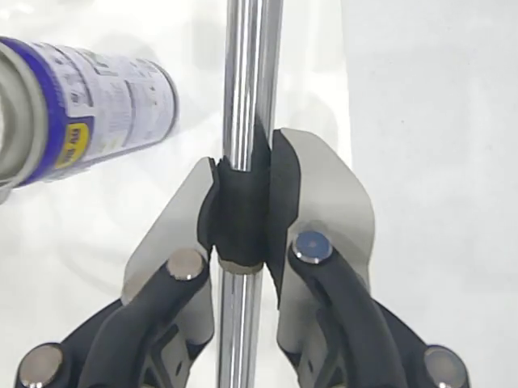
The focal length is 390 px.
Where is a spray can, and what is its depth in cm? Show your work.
Pixel: (7, 114)
Edges: (9, 188), (31, 42)
Apparent size = sqrt((31 - 9)^2 + (188 - 42)^2) = 148 px
Real size ≈ 4.1 cm
Depth = focal length * real size / apparent size = 390 * 4.1 / 148 = 10.8 cm
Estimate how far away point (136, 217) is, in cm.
20.8
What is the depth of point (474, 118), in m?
0.718
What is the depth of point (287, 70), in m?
0.181
